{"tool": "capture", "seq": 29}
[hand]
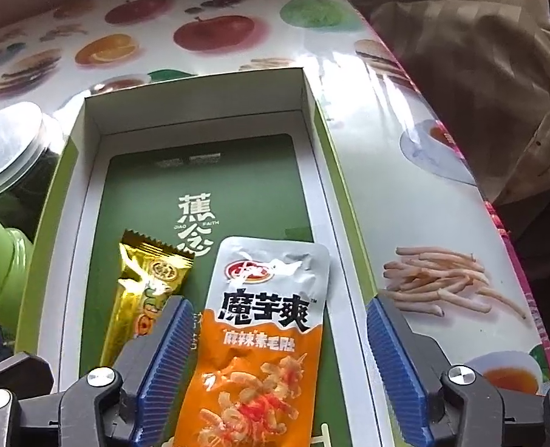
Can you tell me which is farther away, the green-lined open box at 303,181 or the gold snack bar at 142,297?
green-lined open box

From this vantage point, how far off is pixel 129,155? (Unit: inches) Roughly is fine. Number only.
9

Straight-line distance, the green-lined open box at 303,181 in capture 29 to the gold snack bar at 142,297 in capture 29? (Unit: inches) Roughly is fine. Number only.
4

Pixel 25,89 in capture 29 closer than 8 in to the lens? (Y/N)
N

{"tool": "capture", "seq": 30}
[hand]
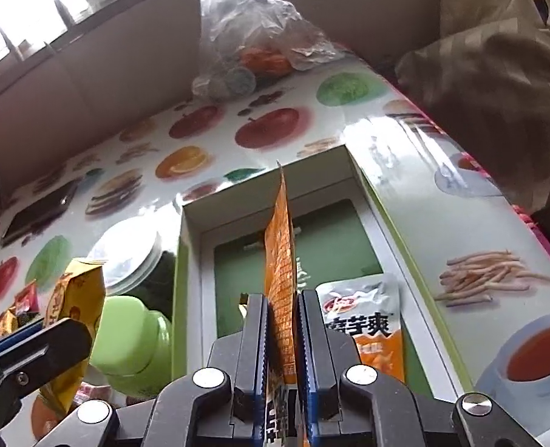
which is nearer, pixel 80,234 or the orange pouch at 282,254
orange pouch at 282,254

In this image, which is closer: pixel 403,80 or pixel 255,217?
pixel 255,217

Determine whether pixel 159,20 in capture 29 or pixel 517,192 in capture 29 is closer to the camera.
pixel 159,20 in capture 29

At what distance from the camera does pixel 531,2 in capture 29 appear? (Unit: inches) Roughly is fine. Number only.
15

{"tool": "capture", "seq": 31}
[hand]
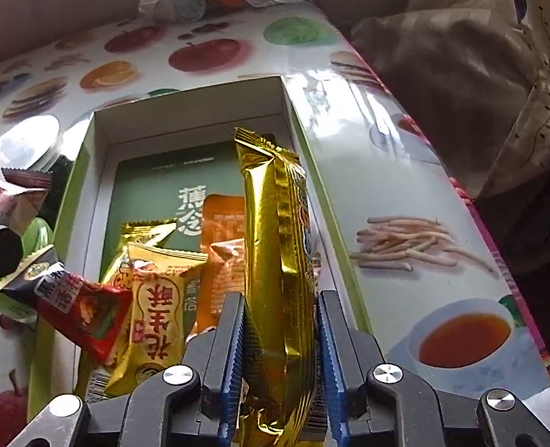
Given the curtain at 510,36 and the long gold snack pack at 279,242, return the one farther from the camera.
curtain

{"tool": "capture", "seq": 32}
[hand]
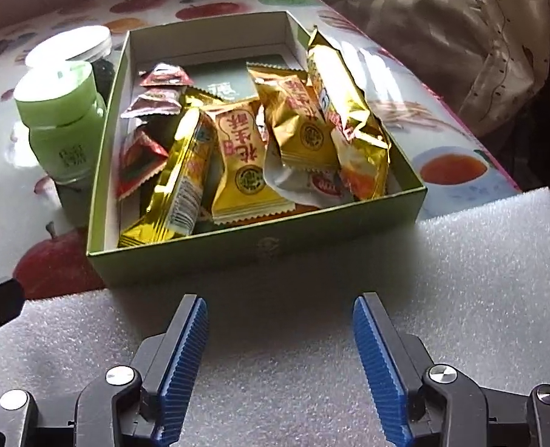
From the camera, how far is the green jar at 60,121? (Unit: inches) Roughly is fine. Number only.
7

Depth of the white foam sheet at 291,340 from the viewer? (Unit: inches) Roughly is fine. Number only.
6

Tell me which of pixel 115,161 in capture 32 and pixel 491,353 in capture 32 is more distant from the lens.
pixel 115,161 in capture 32

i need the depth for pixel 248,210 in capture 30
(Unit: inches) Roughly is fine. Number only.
12

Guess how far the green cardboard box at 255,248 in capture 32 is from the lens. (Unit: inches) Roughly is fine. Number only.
6

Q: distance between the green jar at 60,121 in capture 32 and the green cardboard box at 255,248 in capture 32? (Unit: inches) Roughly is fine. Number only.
5

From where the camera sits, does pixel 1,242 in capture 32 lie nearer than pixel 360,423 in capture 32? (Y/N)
N

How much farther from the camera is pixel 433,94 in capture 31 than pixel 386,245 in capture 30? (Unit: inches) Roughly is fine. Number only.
10

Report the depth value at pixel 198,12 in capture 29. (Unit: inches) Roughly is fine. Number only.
15

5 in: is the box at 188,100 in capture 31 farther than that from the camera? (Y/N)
Y

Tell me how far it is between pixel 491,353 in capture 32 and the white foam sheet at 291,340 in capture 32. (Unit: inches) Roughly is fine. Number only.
3

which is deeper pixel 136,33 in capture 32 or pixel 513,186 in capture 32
pixel 136,33 in capture 32

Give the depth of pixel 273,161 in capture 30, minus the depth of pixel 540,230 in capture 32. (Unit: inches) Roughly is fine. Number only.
8

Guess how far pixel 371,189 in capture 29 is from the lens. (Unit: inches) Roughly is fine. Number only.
8

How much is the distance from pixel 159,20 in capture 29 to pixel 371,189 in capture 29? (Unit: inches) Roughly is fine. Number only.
13

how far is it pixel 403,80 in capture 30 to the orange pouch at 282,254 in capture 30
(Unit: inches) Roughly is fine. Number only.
24

